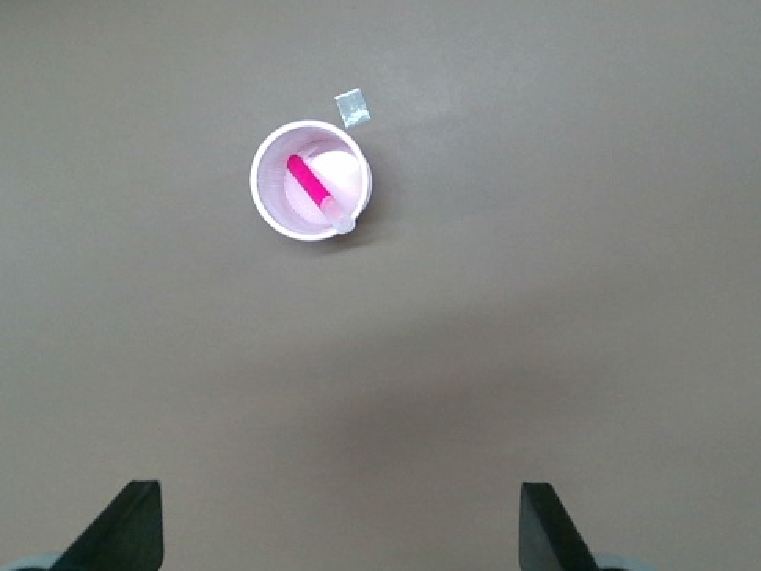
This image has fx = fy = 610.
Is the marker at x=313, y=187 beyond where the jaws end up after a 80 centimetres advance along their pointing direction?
nope

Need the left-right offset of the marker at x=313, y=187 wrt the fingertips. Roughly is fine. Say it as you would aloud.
five centimetres left

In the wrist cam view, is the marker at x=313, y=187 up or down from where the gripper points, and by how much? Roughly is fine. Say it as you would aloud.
ten centimetres up

